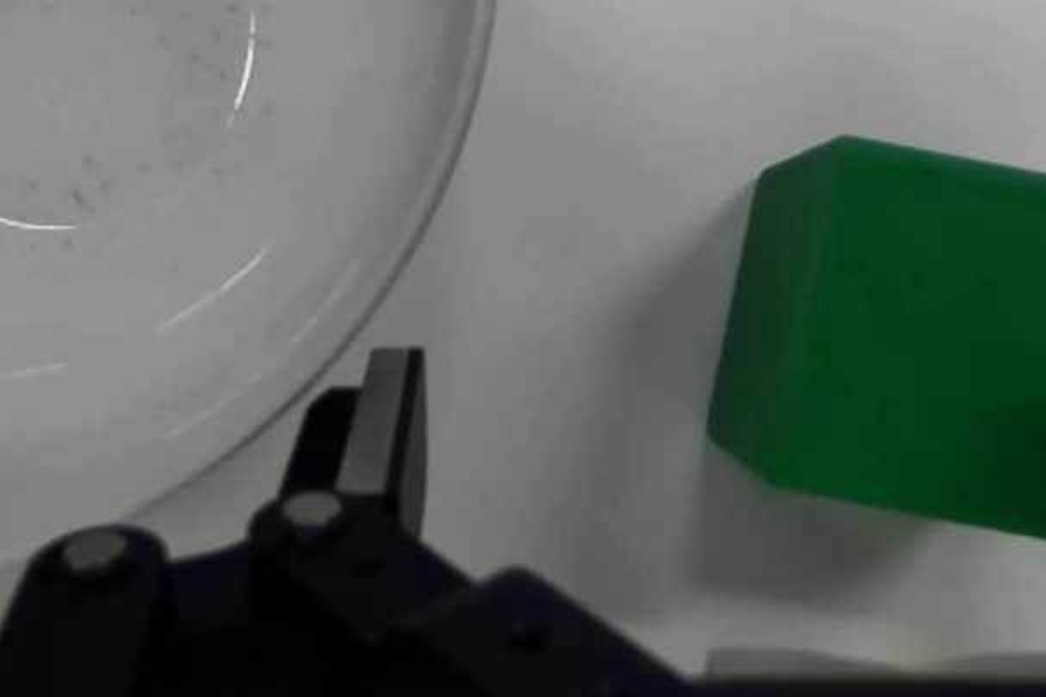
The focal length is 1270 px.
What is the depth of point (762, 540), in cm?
22.8
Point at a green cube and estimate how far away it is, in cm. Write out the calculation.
Location: (953, 274)
Opposite edges: (907, 510), (976, 161)
Size in the image = √((976 − 907)² + (510 − 161)²) = 356 px
Actual size ≈ 4.9 cm
Distance from the camera = focal length × actual size ÷ size in the image = 1270 × 4.9 ÷ 356 = 17.5 cm
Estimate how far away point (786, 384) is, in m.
0.18
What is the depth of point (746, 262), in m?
0.22
